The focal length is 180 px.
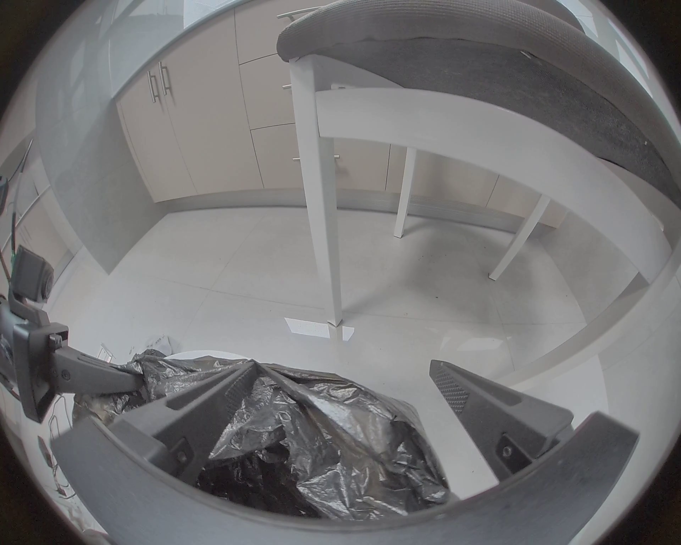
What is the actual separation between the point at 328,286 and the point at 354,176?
445 millimetres

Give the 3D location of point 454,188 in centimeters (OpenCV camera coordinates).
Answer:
(38.1, -28.3, 51.6)

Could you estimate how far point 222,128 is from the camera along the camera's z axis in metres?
0.462

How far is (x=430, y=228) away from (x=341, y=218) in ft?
1.099

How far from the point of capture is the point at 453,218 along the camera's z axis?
0.645 meters

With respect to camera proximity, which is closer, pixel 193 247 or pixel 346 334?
pixel 346 334

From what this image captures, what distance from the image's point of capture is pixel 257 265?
0.520 metres

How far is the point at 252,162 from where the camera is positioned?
0.561 m

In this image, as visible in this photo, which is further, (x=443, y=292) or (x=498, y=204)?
(x=498, y=204)

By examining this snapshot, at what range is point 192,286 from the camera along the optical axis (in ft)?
1.545

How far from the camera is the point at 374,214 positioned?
68.8 cm

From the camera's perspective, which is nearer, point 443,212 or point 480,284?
point 480,284

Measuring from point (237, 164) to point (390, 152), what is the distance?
1.788ft

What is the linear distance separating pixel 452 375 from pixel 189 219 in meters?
1.121

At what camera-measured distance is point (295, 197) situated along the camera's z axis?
0.718 meters

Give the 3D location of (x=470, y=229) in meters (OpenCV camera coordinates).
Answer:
(0.518, -0.174, 0.626)

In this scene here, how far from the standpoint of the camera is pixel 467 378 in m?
0.063

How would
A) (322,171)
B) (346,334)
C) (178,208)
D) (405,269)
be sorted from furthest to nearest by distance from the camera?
(178,208)
(405,269)
(346,334)
(322,171)

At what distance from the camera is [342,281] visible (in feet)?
1.550

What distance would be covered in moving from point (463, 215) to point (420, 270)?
37.0cm

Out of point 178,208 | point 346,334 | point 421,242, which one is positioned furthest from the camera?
point 178,208

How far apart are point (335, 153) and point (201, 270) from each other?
0.575 m

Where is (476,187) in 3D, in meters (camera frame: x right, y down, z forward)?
(0.456, -0.288, 0.492)
